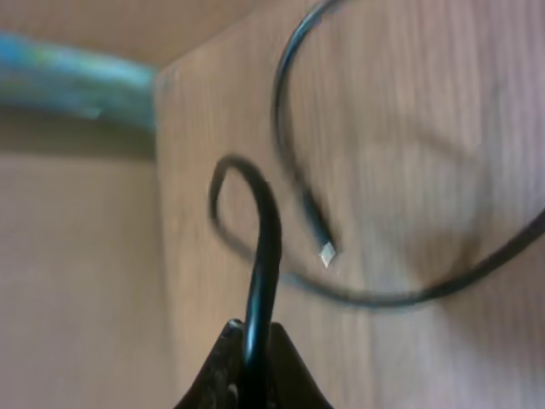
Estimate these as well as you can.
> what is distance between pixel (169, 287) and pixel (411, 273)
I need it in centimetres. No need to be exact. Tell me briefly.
The direct distance between pixel (169, 287) and pixel (411, 273) works out to 19 cm.
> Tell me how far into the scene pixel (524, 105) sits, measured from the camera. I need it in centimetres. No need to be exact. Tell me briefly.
Relative to the camera, pixel (524, 105) sits at a depth of 13 cm.
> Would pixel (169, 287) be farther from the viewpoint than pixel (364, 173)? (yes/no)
Yes.
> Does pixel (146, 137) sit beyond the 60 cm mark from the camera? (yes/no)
No.
